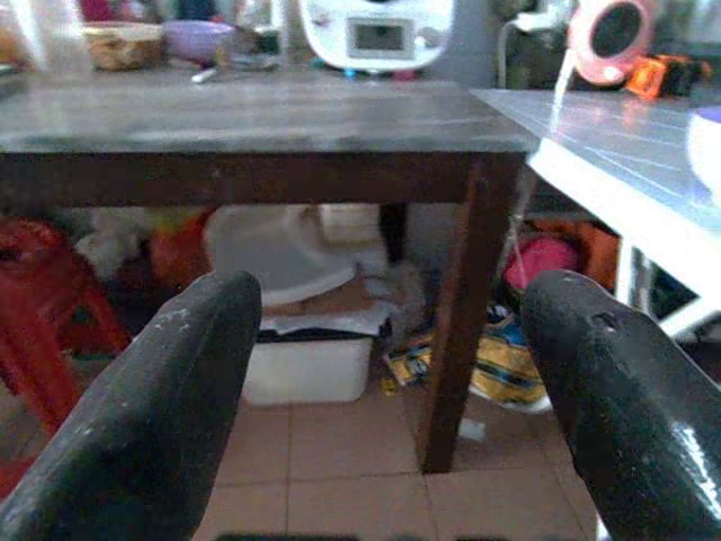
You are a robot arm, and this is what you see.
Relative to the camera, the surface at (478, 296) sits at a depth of 662 mm.
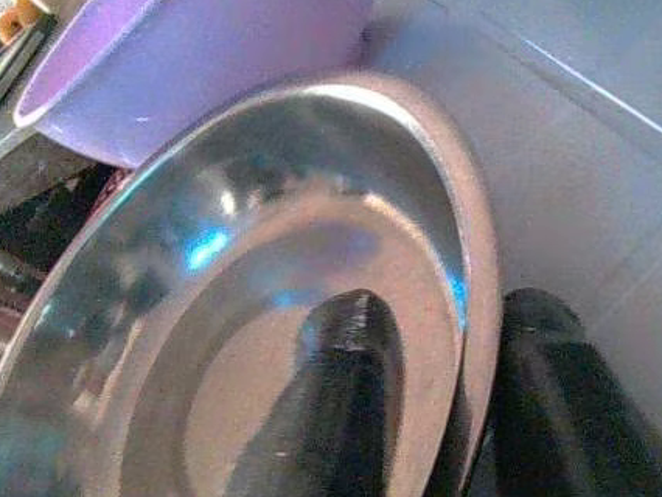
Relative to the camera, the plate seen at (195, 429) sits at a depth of 165 mm.
